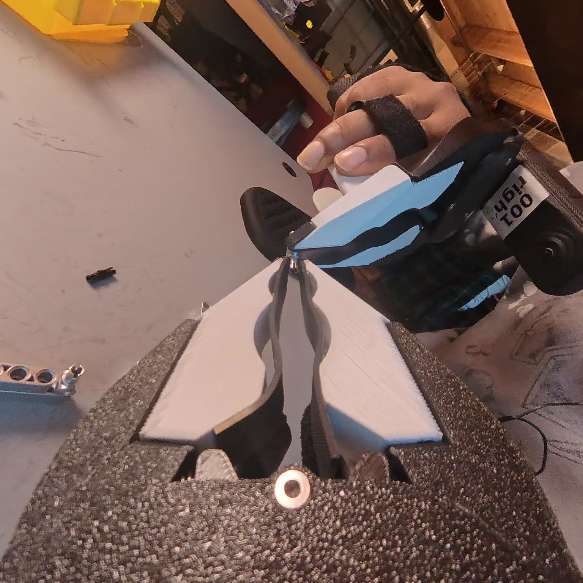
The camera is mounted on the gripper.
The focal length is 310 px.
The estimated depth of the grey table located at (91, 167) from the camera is 9 inches.
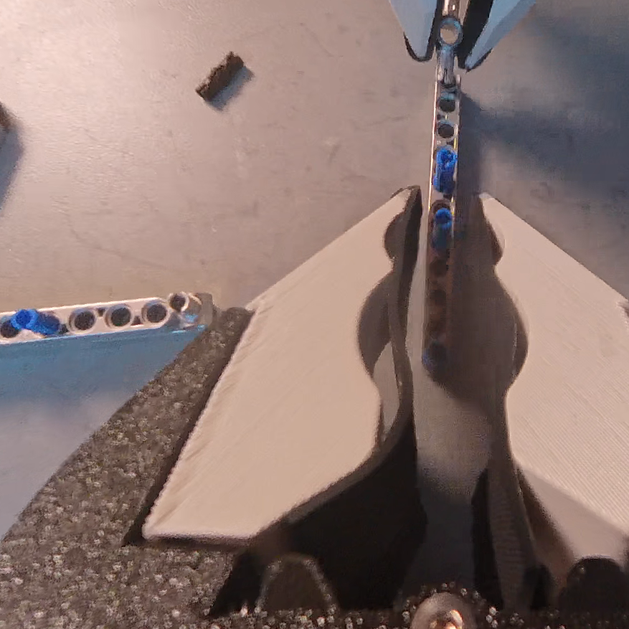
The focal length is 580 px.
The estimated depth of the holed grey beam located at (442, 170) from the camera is 6 inches.
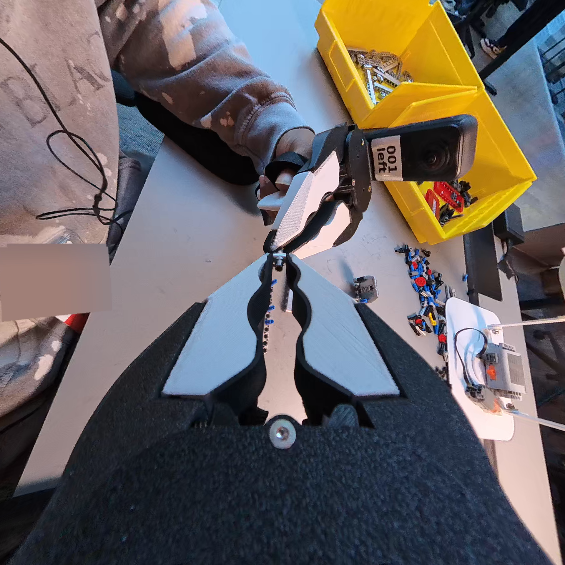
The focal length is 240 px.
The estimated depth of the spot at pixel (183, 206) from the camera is 11 inches.
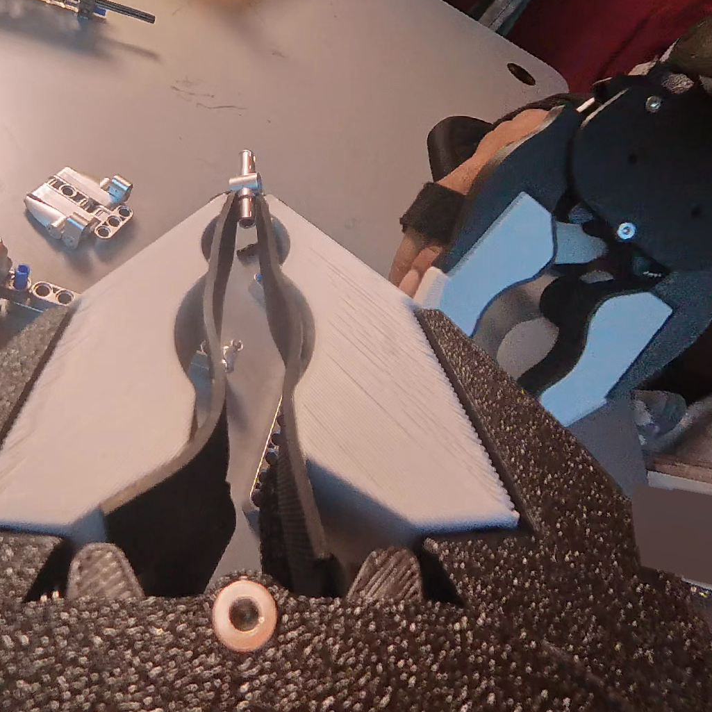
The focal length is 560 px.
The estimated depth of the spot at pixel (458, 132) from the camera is 16 inches.
